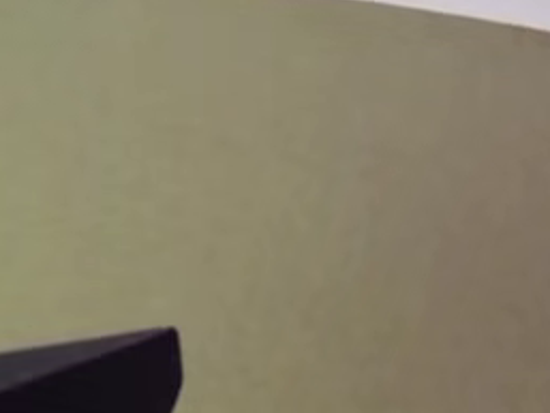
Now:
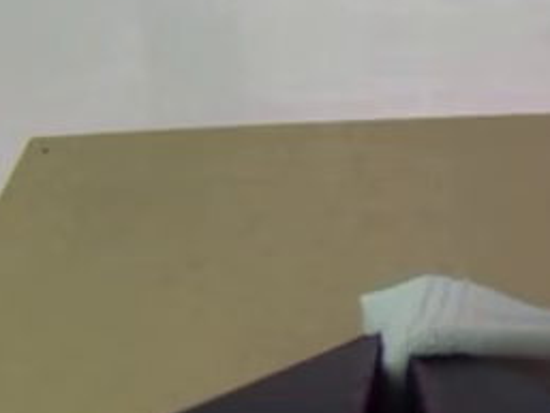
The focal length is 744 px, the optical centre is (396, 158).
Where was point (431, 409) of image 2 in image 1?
on the gripper
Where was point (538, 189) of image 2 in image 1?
[362, 127]
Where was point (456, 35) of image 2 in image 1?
out of view
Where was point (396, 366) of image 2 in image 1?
on the gripper
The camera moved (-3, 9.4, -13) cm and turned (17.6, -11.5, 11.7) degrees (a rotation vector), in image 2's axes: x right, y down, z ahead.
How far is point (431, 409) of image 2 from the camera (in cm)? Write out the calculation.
Same point in image 1: it moves with the camera, so can't triangulate
Estimated depth ≈ 7.1 cm
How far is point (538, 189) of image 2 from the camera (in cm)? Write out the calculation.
Same point in image 1: (362, 127)
Lens distortion: small
Without the rotation = (362, 127) rotated by (-17.6, 11.5, -11.7) degrees = (532, 353)
Shift in y = 353 - 189 = 164 px
Pixels from centre = 353 - 158 = 195 px
Depth = (focal length · move down - pixels from centre · move ahead) / shift = (744 · 9.4 - 195 · (-13)) / 164 = (6993.6 - (-2535)) / 164 = 9528.6 / 164 = 58.1 cm
